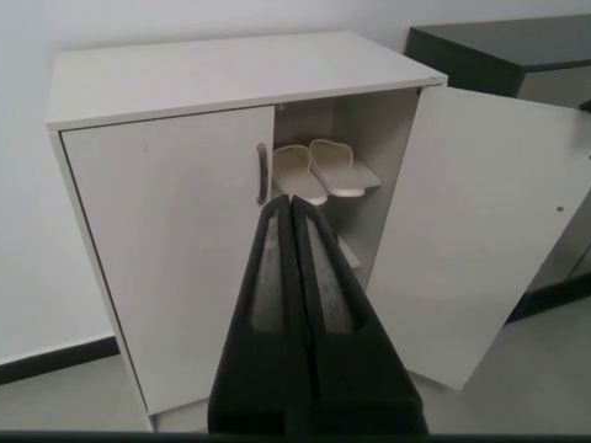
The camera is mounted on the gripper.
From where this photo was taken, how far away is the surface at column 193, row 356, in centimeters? about 63.3 centimeters
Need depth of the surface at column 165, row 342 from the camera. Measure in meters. about 0.578 meters
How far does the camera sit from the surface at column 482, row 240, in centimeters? about 58.1 centimeters
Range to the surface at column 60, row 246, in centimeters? about 69.0 centimeters
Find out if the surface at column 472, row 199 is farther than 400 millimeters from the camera yes
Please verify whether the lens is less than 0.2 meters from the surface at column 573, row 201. no
